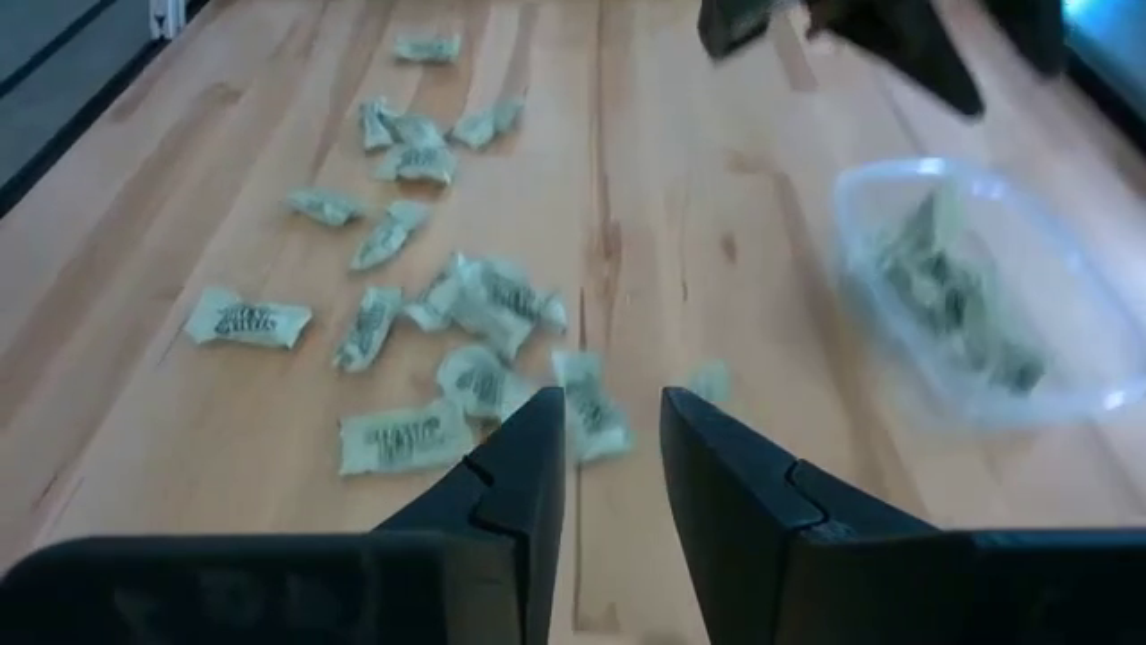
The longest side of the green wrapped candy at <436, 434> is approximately 5.4 cm.
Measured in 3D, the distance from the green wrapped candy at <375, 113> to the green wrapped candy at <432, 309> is 19.3 cm.
